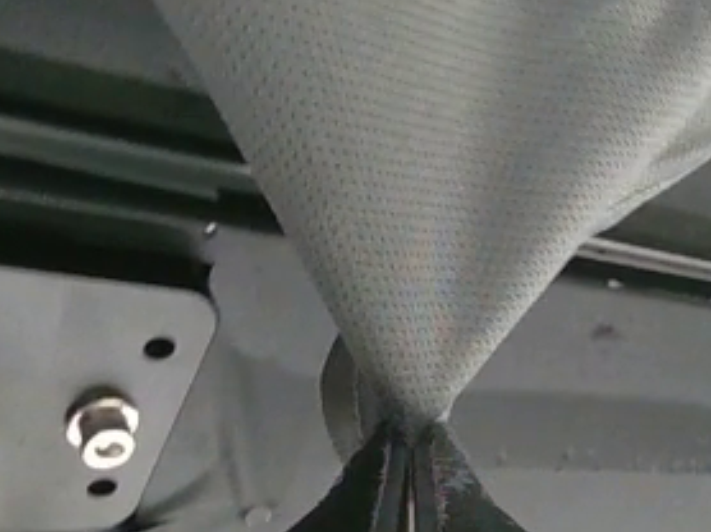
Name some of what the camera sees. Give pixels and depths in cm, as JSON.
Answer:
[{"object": "grey t-shirt", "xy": [466, 21], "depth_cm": 16.3}]

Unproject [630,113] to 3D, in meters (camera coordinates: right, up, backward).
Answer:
(0.048, 0.027, -0.174)

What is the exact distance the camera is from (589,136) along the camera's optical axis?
17.0cm

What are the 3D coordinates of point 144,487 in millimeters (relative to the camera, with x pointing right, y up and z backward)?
(-45, -48, -218)

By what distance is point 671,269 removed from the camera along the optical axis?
0.836ft

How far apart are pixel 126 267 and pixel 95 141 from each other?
0.024m

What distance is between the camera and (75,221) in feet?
0.602

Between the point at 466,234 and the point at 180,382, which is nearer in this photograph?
the point at 466,234

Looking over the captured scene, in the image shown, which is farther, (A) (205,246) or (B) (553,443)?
(B) (553,443)

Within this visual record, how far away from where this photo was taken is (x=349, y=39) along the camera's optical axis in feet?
0.506

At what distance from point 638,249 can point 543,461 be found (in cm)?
6.9

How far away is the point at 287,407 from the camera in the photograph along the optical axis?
0.227 meters

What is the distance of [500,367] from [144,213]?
101 millimetres

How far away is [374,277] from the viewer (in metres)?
0.153

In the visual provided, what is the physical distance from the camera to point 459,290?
6.21 inches

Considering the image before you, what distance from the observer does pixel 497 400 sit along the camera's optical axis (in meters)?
0.253

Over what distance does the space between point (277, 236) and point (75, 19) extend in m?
0.053

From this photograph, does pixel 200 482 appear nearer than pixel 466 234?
No
